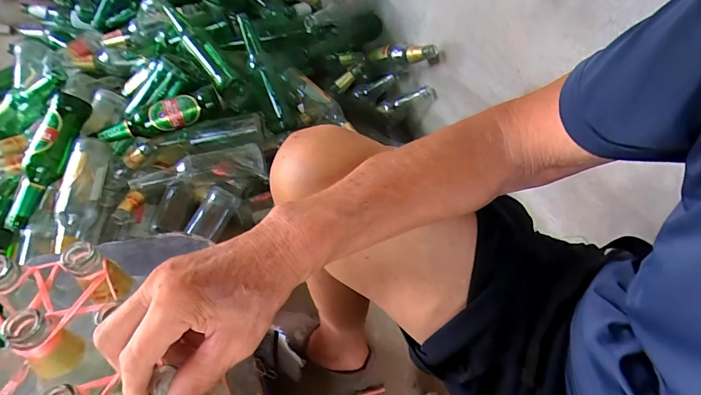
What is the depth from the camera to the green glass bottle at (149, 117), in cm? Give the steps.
Edge pixels: (91, 136), (220, 96)
True size across the view ~ 29.4 cm
Size in pixels = sqrt((220 - 91)**2 + (136 - 96)**2) = 135 px
Focal length ~ 390 px
Distance from the camera = focal length * true size / size in pixels = 390 * 29.4 / 135 = 84.9 cm
